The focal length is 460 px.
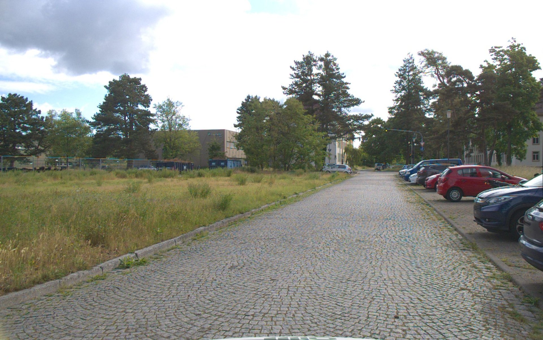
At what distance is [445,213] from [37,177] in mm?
31217

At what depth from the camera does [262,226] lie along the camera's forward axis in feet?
38.4

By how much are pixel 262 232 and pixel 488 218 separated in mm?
4960

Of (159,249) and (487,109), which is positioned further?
(487,109)

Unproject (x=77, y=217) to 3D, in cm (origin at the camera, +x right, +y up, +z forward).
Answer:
(-437, -104, 1005)

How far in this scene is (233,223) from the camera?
12876 mm

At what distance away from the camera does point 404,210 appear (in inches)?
605

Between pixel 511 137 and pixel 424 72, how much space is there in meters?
17.3

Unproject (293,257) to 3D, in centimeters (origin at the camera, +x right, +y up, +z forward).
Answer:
(30, -145, 772)

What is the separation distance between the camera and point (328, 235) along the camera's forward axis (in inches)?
384

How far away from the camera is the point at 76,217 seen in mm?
8531

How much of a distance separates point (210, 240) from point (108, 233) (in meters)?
2.18

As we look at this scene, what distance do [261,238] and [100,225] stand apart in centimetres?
322

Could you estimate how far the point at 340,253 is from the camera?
8.02 m

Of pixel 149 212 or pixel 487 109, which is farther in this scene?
pixel 487 109

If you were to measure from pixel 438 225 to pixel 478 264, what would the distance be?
4.71 m

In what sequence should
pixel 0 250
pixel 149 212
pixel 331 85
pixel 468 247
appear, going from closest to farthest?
1. pixel 0 250
2. pixel 468 247
3. pixel 149 212
4. pixel 331 85

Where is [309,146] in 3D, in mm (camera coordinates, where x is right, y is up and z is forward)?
(4669, 2686, 63536)

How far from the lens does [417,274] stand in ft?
21.9

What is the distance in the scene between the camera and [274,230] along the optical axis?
35.5 feet

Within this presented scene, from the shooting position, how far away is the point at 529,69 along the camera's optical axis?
6718cm

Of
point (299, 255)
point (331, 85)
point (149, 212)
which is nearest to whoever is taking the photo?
point (299, 255)

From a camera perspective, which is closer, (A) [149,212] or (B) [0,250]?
(B) [0,250]
